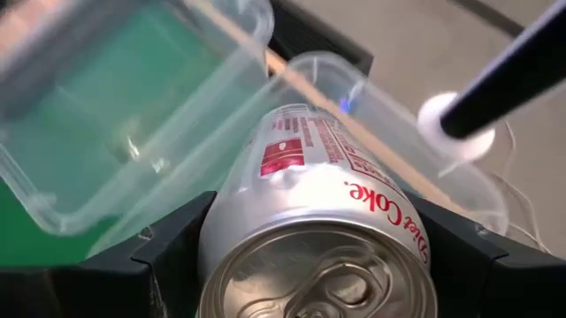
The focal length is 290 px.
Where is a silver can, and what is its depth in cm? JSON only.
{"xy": [319, 220], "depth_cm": 6.5}
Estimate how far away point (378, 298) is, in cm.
7.4
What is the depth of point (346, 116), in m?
0.24
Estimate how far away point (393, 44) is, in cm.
128.8
